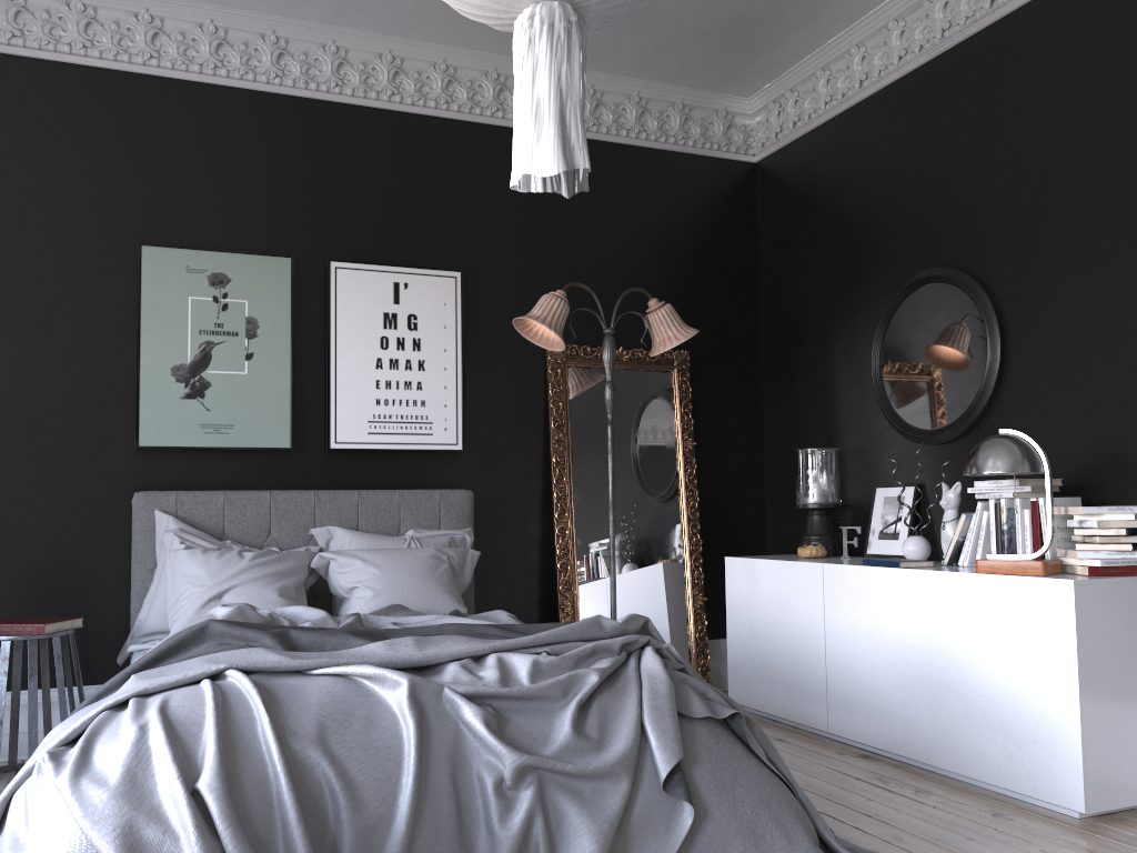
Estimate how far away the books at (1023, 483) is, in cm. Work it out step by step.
Edge pixels: (974, 483), (1061, 481)
True size ~ 39.2 cm
Size in the image = sqrt((1061 - 974)**2 + (483 - 481)**2) = 87 px
Focal length ~ 980 px
Depth = focal length * true size / size in the image = 980 * 39.2 / 87 = 441.6 cm
